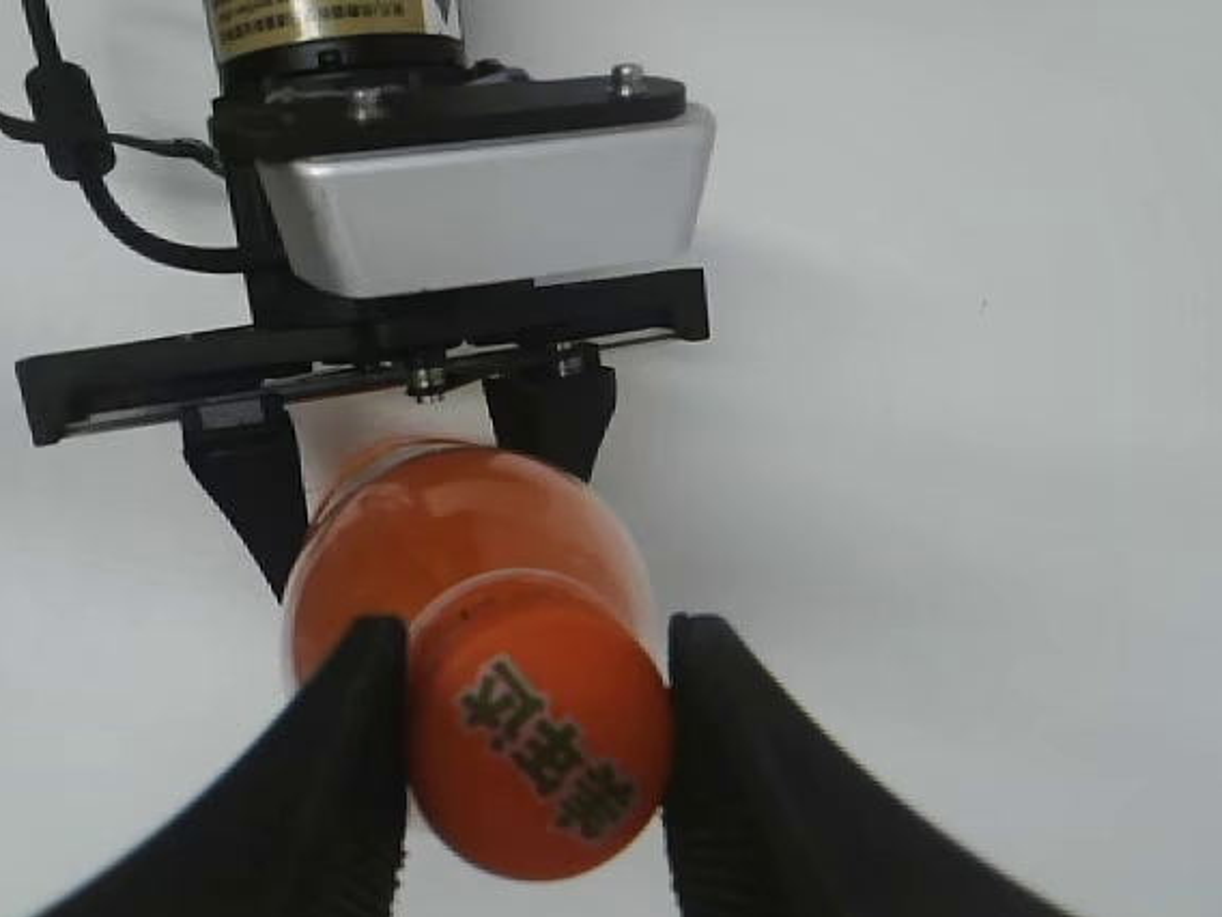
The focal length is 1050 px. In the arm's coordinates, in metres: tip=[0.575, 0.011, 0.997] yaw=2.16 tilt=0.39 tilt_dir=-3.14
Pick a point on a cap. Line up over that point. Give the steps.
Cap: at (541, 745)
Where the gripper would land: (541, 698)
Offset right in the image: about -0.004 m
Offset up in the image: about 0.001 m
Image right, in the arm's axes = (cos(yaw), sin(yaw)) = (cos(2.16), sin(2.16)) = (-0.556, 0.831)
Image up, in the arm's axes = (-sin(yaw), cos(yaw)) = (-0.831, -0.556)
Move = offset right * image right + offset up * image up = -0.004 * (-0.556, 0.831) + 0.001 * (-0.831, -0.556) = (0.001, -0.004) m
Target = tip + move = (0.575, 0.011) + (0.001, -0.004) = (0.576, 0.007) m
Distance to move = sqrt(0.001^2 + (-0.004)^2) = 0.004 m
Already lined up (within 0.02 m)? 0.004 < 0.02, so yes
